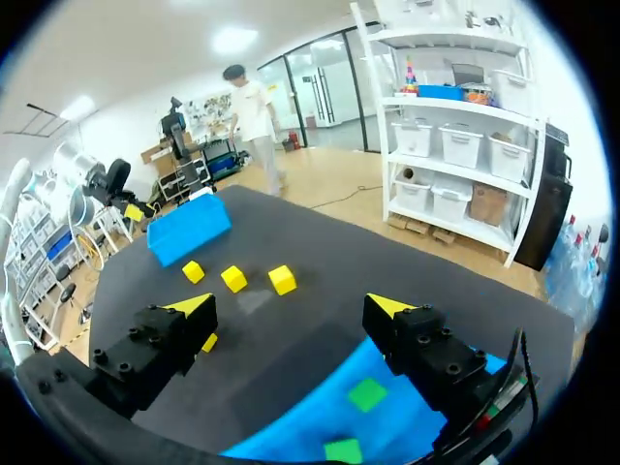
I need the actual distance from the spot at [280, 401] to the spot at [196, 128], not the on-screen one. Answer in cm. 415.7 centimeters.
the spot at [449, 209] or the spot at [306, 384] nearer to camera The spot at [306, 384].
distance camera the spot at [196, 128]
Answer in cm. 323.9 centimeters.
